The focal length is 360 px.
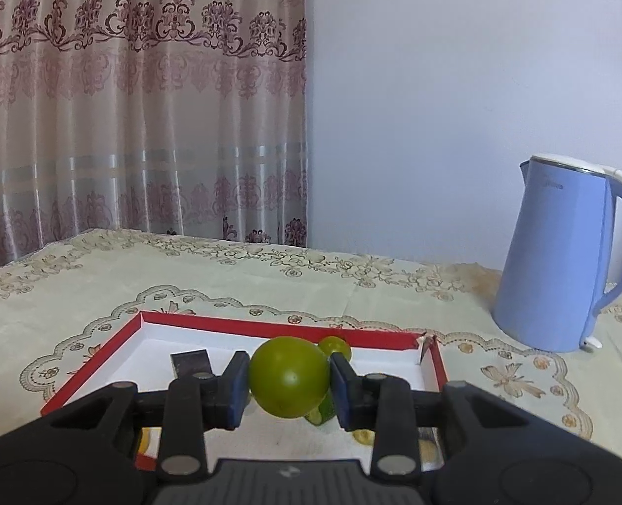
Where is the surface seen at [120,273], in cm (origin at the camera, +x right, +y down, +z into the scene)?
(-32.5, 3.3, 57.1)

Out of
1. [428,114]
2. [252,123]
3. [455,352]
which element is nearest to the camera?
[455,352]

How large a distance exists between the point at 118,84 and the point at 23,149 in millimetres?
319

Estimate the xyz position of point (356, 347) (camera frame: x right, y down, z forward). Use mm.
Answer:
(48, 97, 369)

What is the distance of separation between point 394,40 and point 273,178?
2.264ft

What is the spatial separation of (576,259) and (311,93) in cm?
119.6

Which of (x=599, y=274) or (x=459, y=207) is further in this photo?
(x=459, y=207)

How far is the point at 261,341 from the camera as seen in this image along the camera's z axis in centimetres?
37.7

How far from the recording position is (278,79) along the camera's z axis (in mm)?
1283

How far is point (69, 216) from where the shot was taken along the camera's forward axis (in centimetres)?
89.7

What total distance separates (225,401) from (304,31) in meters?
1.487

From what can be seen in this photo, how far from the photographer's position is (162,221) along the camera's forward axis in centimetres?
110.8

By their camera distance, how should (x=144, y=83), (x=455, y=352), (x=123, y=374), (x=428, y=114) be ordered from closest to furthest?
1. (x=123, y=374)
2. (x=455, y=352)
3. (x=144, y=83)
4. (x=428, y=114)

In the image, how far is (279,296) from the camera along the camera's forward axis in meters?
0.519

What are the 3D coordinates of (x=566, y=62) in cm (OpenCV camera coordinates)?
(75.6, -56.3, 78.0)

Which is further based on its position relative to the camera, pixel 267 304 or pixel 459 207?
pixel 459 207

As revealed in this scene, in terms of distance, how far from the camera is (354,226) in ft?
4.513

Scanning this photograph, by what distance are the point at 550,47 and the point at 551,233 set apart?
840 mm

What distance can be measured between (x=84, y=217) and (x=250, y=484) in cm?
110.5

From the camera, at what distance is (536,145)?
3.105 ft

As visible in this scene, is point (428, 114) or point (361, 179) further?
point (361, 179)

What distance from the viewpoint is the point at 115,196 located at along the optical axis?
945mm

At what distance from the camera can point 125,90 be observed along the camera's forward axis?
90.1 cm
